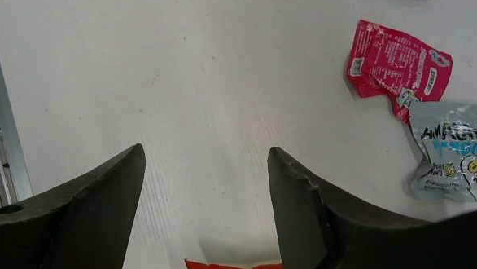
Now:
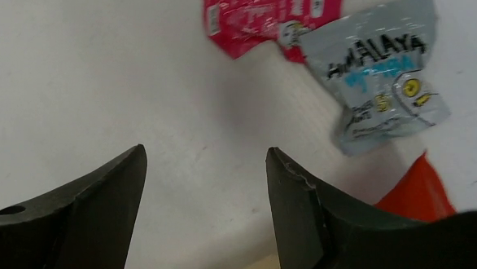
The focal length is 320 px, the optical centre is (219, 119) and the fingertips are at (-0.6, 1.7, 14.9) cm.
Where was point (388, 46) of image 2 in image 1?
[466, 133]
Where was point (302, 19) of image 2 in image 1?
[417, 92]
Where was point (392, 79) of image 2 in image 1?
[462, 156]
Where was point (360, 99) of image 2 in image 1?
[437, 160]
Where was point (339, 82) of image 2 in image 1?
[428, 143]
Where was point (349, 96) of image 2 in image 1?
[432, 155]
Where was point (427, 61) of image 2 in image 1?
out of view
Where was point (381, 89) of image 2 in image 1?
[451, 161]
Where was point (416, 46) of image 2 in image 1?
out of view
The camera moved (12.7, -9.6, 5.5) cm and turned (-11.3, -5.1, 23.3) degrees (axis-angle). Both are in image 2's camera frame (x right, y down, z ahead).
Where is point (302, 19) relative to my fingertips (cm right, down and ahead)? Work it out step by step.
Match in image 1: (417, 92)
Lens distortion: small
With the camera's turn undone = (417, 92) rotated by (11.3, 5.1, -23.3) degrees = (428, -70)
Shift in x = 428 - 302 = 126 px
Pixels from centre = 428 - 219 = 209 px
Depth = (focal length * move right - pixels from centre * move ahead) / shift = (320 * 12.7 - 209 * 5.5) / 126 = (4064 - 1149.5) / 126 = 2914.5 / 126 = 23.1 cm
Right of the camera = (x - centre x) * depth / focal length = (302 - 219) * 23.1 / 320 = 6.0 cm
Down from the camera = (y - centre y) * depth / focal length = (19 - 119) * 23.1 / 320 = -7.2 cm
From the fingertips = (right, down, depth) - fingertips = (6.0, -7.2, 23.1) - (-0.6, 1.7, 14.9) = (6.6, -8.9, 8.2) cm
Between the fingers? no
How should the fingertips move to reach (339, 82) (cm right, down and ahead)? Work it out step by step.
Match in image 1: (428, 143)
Lens distortion: small
With the camera's turn undone = (428, 143) rotated by (11.3, 5.1, -23.3) degrees = (457, -19)
Shift in x = 457 - 339 = 118 px
Pixels from centre = 457 - 219 = 238 px
Depth = (focal length * move right - pixels from centre * move ahead) / shift = (320 * 12.7 - 238 * 5.5) / 118 = (4064 - 1309) / 118 = 2755 / 118 = 23.3 cm
Right of the camera = (x - centre x) * depth / focal length = (339 - 219) * 23.3 / 320 = 8.7 cm
Down from the camera = (y - centre y) * depth / focal length = (82 - 119) * 23.3 / 320 = -2.7 cm
From the fingertips = (right, down, depth) - fingertips = (8.7, -2.7, 23.3) - (-0.6, 1.7, 14.9) = (9.3, -4.4, 8.4) cm
Between the fingers? no
